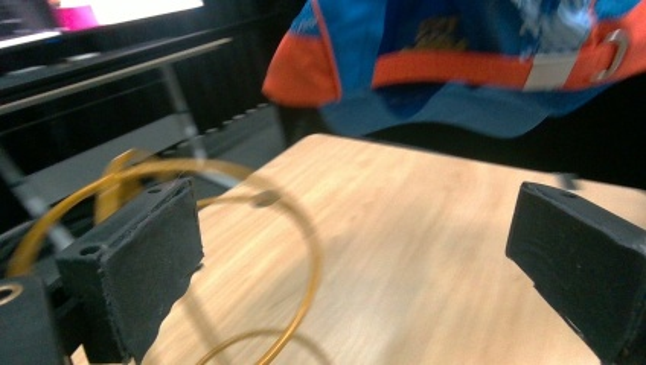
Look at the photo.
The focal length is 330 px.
Question: Who's farther from the camera here, the point at (276,32) or the point at (153,57)?
Answer: point at (276,32)

Question: What's nearer the camera in this picture, the point at (515,276) or the point at (377,241)?
Answer: point at (515,276)

Question: The point at (456,199) vs the point at (256,70): is the first one farther from the camera? (yes/no)
Answer: no

Question: Range to the point at (384,277)? (in cm)
Answer: 39.9

Question: Let me check the distance from the point at (377,241) to the point at (384,277). (in cm)
Answer: 6.4

Question: How much is the distance from the point at (256,70) to the point at (515,276)? (in cm)
Answer: 260.9

